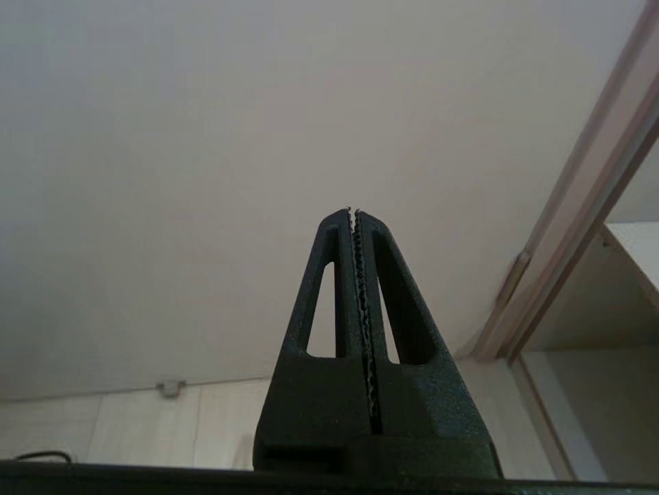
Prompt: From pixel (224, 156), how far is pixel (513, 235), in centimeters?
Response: 45.0 cm

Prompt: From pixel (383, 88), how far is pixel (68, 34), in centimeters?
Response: 31.0 cm

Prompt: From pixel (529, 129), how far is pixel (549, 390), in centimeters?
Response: 56.2 cm

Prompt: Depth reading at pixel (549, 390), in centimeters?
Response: 87.0 cm

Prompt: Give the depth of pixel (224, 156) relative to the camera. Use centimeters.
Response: 51.1 cm

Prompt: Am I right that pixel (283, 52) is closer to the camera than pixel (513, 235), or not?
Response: yes

